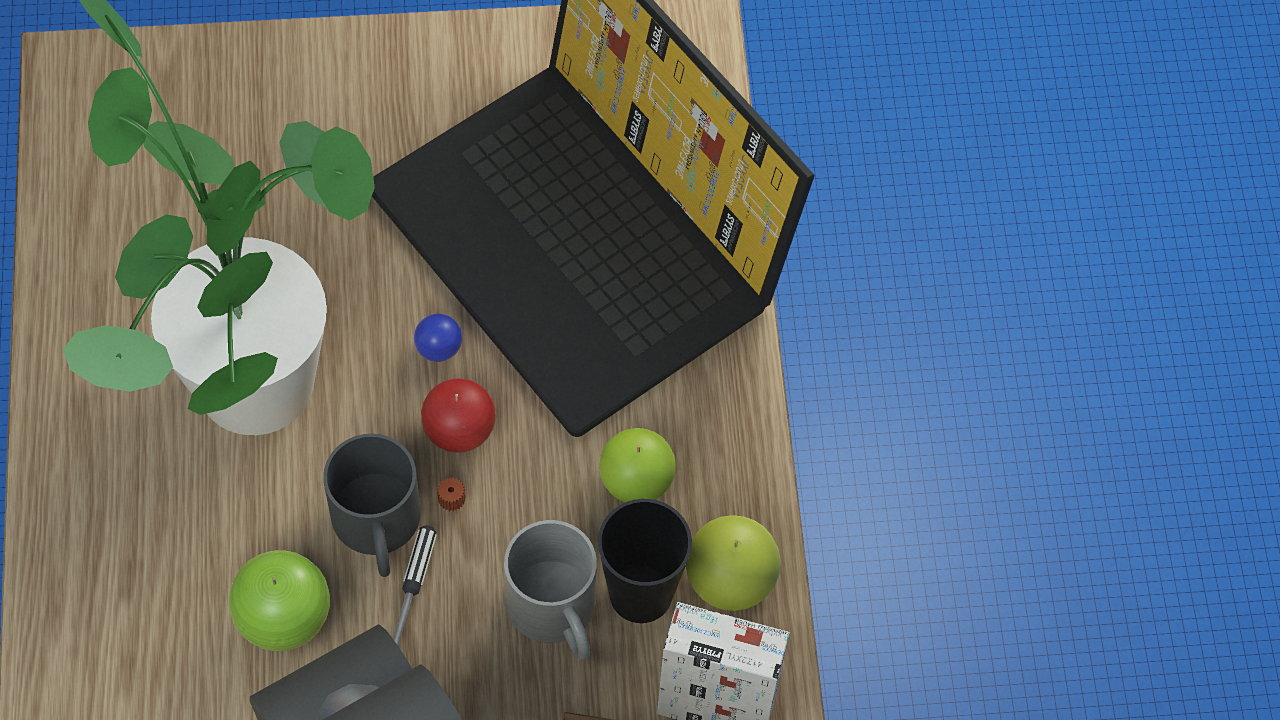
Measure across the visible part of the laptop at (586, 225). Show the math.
Actual size ~ 32.0 cm
Edge pixels: (479, 325), (734, 89)
Size in the image = sqrt((734 - 479)**2 + (325 - 89)**2) = 347 px
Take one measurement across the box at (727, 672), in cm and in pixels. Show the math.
Actual size ~ 9.1 cm
Edge pixels: (663, 657), (777, 685)
Size in the image = sqrt((777 - 663)**2 + (685 - 657)**2) = 117 px
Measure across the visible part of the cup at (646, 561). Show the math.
Actual size ~ 7.3 cm
Edge pixels: (601, 561), (687, 561)
Size in the image = 687 - 601 = 86 px
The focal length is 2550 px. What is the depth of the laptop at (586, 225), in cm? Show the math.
Distance = focal length * actual size / size in the image = 2550 * 32.0 / 347 = 235.2 cm
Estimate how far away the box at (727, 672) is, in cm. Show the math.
Distance = focal length * actual size / size in the image = 2550 * 9.1 / 117 = 198.3 cm
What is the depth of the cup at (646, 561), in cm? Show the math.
Distance = focal length * actual size / size in the image = 2550 * 7.3 / 86 = 216.5 cm
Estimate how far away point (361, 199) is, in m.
1.88
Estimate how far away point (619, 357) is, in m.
2.26
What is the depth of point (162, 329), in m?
2.13
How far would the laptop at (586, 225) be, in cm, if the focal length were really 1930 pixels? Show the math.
Distance = focal length * actual size / size in the image = 1930 * 32.0 / 347 = 178.0 cm
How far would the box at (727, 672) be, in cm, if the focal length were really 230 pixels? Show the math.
Distance = focal length * actual size / size in the image = 230 * 9.1 / 117 = 17.9 cm
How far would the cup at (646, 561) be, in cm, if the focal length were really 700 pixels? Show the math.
Distance = focal length * actual size / size in the image = 700 * 7.3 / 86 = 59.4 cm
